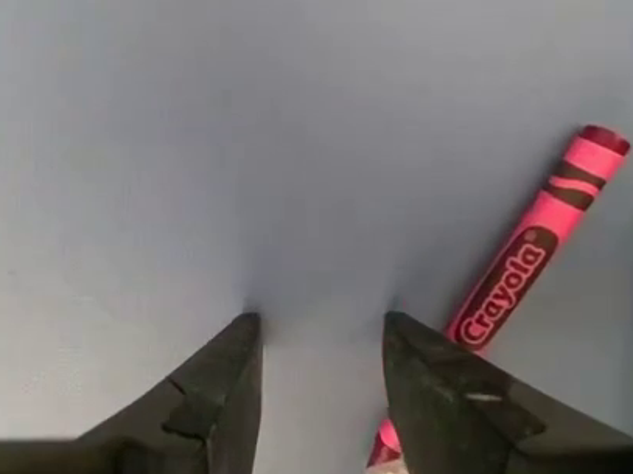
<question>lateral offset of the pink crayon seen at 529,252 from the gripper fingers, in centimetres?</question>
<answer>right: 3.8</answer>
